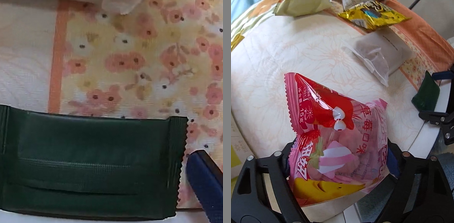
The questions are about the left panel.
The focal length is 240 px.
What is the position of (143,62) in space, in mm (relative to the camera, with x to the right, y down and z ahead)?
(15, -23, 110)

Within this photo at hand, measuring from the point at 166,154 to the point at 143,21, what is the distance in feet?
0.211

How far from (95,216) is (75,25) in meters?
0.090

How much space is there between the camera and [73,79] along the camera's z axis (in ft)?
0.353

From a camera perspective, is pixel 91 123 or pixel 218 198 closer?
pixel 218 198

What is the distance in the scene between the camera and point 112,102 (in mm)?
110

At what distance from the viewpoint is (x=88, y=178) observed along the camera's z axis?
10.0cm

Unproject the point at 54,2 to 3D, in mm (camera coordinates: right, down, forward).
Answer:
(-28, -54, 105)

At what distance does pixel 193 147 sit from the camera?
0.374ft

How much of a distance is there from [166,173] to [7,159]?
7.2cm

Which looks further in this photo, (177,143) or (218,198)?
(177,143)

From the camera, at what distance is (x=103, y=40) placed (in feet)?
0.354

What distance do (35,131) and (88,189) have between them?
3.5cm

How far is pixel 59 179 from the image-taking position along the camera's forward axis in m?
0.099

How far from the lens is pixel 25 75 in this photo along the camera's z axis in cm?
10.5

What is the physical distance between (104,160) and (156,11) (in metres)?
0.076

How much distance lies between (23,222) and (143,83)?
0.278 ft

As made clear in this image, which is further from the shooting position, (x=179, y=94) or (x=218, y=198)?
(x=179, y=94)

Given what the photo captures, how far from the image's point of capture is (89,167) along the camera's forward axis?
0.329 feet

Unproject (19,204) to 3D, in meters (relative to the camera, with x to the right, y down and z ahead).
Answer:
(-0.041, 0.044, 0.097)

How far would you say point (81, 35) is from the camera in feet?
0.350
